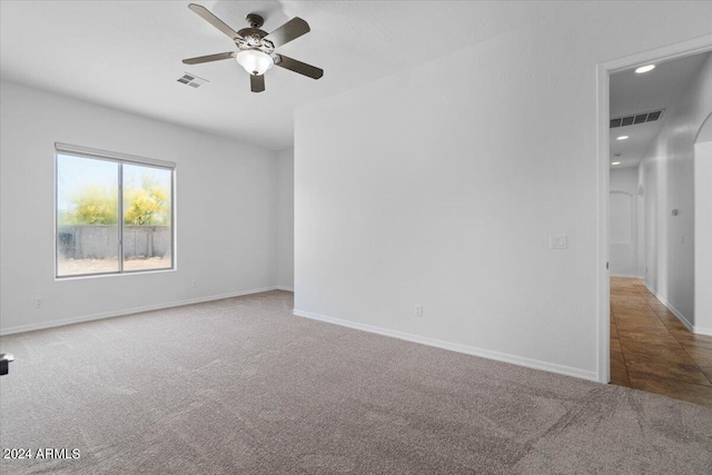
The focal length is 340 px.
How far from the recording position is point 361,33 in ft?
10.2

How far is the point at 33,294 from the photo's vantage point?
420 centimetres

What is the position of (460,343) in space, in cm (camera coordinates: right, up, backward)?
(103, -105, -340)

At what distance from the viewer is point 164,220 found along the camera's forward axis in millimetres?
5602

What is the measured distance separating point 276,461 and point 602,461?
1.66 metres

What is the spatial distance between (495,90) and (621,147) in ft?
17.4

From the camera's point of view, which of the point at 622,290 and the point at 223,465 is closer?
the point at 223,465

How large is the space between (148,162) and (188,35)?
2.93 meters

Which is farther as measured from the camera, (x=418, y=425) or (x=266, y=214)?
(x=266, y=214)

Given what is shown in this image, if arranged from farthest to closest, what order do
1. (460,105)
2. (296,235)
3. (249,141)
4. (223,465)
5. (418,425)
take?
(249,141), (296,235), (460,105), (418,425), (223,465)

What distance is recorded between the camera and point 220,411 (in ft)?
7.38

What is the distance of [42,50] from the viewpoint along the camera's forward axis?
332cm

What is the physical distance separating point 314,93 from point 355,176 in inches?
47.9

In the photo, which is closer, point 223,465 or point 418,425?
point 223,465

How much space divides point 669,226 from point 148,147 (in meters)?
8.04

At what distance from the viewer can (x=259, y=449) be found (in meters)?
1.84

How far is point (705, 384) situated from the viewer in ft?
8.60

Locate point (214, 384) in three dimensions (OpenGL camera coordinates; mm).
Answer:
(-1099, -1138, -2656)

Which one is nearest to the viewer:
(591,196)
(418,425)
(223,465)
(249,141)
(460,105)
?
(223,465)

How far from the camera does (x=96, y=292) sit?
4.73m

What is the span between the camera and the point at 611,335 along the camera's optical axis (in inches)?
153

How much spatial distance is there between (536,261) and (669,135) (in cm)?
415

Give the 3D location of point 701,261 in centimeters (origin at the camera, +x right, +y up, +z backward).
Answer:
(391, -28, -388)
